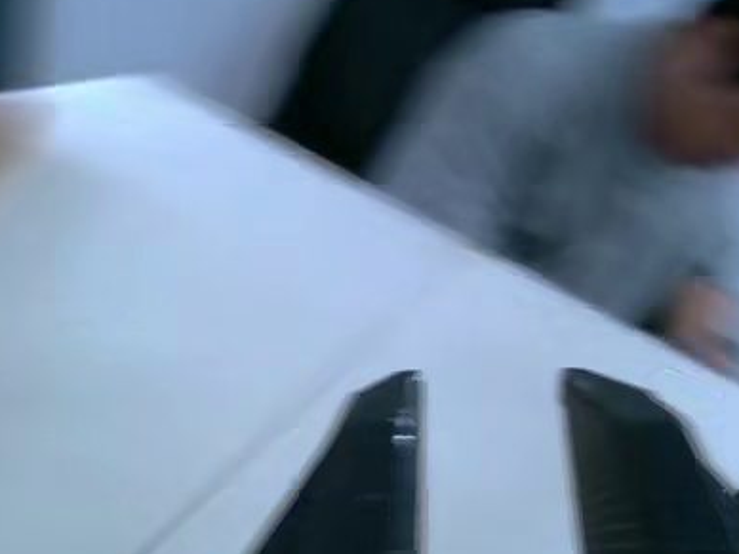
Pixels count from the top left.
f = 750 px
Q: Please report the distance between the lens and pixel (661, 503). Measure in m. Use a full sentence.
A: The depth of pixel (661, 503) is 0.065 meters.
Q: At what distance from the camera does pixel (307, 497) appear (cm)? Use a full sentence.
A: The depth of pixel (307, 497) is 7.1 centimeters.
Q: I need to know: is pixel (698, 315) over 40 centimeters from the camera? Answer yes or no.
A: yes
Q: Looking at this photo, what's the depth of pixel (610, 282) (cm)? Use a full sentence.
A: From the lens, pixel (610, 282) is about 88.3 centimeters away.
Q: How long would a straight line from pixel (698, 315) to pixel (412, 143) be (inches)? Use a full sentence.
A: A straight line from pixel (698, 315) to pixel (412, 143) would be 16.2 inches long.
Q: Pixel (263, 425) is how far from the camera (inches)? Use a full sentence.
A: From the viewpoint of this photo, pixel (263, 425) is 15.3 inches away.
